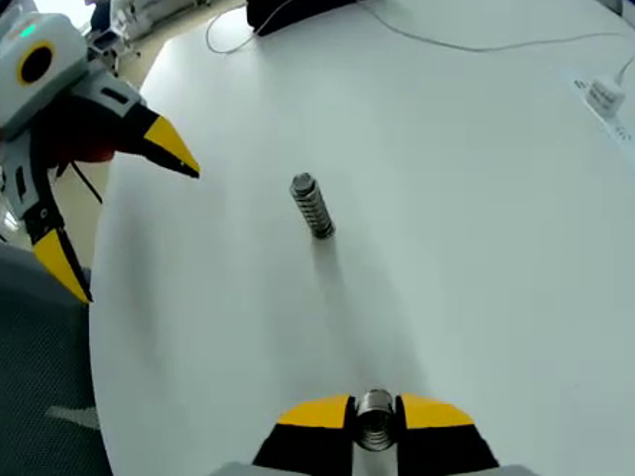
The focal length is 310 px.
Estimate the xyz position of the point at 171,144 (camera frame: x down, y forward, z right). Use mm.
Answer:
(-57, 165, -91)

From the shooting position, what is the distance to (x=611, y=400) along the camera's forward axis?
0.106 metres

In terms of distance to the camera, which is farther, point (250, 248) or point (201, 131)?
point (201, 131)

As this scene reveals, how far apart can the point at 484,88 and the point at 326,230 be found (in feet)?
0.719

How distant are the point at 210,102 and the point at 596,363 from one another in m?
0.442

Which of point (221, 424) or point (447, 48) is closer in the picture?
point (221, 424)

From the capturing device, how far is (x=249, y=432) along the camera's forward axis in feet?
0.530

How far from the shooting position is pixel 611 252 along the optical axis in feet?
0.488

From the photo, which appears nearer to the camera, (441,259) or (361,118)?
(441,259)

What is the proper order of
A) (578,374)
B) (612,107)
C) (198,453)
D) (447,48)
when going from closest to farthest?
(578,374)
(198,453)
(612,107)
(447,48)

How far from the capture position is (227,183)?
0.823 feet

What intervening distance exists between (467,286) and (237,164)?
21.0cm

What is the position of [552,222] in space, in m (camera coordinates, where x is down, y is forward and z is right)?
(-0.014, 0.172, 0.170)

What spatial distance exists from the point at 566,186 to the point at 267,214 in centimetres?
24.1

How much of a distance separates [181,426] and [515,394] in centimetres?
22.5

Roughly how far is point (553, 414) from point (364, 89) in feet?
1.027

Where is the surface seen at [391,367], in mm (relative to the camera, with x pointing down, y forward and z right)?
(76, 161, 41)

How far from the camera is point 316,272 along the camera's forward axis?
0.197 meters

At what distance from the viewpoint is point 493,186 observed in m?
0.195

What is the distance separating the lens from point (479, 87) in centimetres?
24.5

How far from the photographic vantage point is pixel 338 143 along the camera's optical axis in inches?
9.57

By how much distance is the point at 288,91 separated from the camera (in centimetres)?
29.2

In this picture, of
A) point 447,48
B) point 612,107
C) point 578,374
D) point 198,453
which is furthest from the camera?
point 447,48
